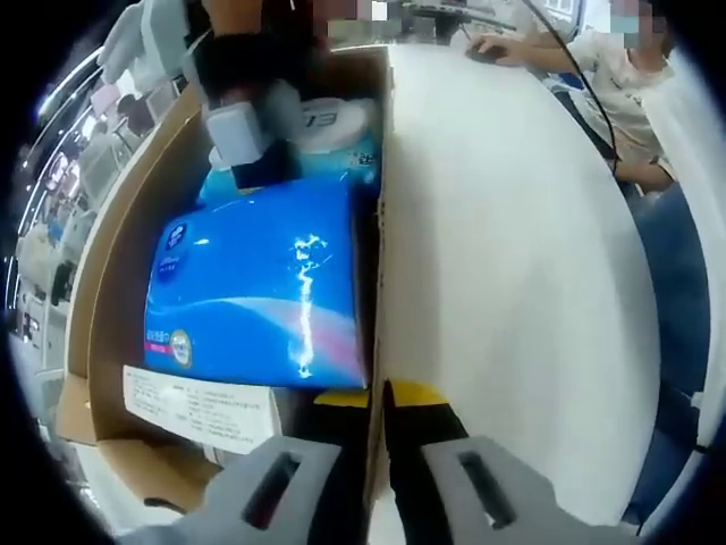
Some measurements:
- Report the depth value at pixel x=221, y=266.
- 9.0 centimeters
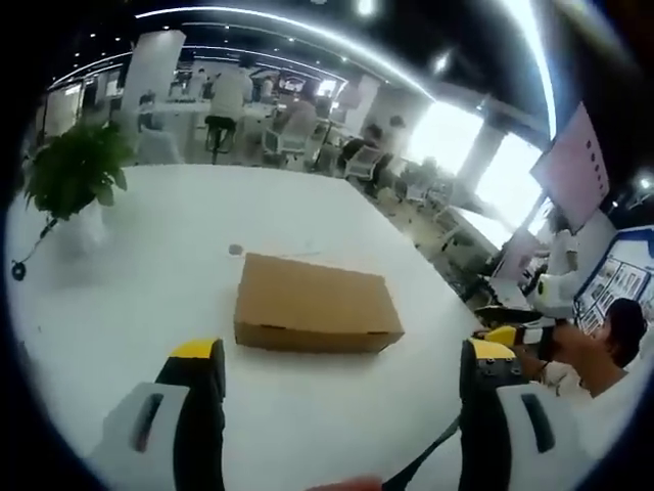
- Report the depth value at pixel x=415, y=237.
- 266.9 centimeters
